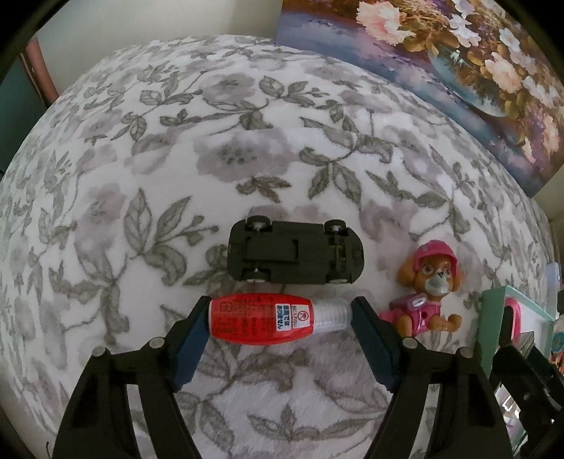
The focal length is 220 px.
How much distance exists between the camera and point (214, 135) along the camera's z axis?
15.9 cm

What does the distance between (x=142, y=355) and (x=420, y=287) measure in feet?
0.507

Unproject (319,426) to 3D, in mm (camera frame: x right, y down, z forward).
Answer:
(25, 120, 102)

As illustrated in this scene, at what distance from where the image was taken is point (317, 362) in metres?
0.117

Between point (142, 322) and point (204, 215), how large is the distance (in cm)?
8.5

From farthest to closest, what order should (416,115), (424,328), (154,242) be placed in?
(416,115) > (154,242) > (424,328)

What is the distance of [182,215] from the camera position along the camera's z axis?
139 millimetres

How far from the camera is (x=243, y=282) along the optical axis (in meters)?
0.129

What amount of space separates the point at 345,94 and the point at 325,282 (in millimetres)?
219

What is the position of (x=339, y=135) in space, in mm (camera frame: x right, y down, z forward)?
(52, -95, 170)

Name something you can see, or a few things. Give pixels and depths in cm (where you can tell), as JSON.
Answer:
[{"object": "clear cap", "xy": [332, 315]}, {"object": "black toy car", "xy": [294, 254], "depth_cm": 11.2}]

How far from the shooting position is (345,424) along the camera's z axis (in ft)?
0.339

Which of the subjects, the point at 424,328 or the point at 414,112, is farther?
the point at 414,112

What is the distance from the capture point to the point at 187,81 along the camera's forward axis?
0.634 feet

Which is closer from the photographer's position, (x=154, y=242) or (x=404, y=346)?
(x=404, y=346)

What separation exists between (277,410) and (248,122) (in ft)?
0.724

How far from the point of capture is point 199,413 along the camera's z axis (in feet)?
0.324

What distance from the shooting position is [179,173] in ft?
0.482
